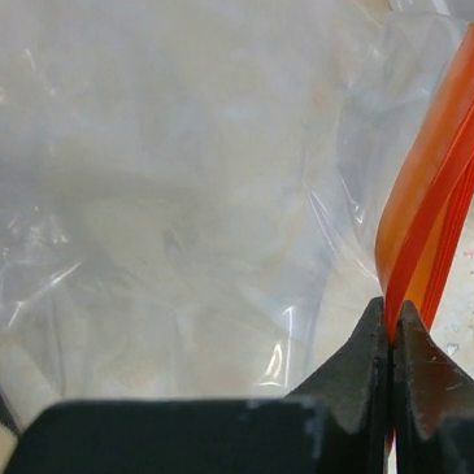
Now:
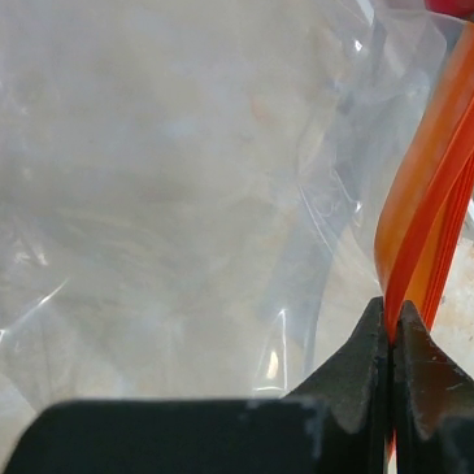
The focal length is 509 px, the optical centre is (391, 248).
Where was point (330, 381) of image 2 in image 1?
on the gripper
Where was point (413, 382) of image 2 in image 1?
on the gripper
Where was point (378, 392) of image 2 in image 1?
on the gripper
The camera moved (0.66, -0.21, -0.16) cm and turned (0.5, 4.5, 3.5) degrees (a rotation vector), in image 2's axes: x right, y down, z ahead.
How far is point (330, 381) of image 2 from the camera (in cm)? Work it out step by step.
Match in image 1: it moves with the camera, so can't triangulate
Estimated depth ≈ 8.8 cm
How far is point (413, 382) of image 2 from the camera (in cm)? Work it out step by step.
Match in image 1: it moves with the camera, so can't triangulate
Estimated depth ≈ 8.6 cm
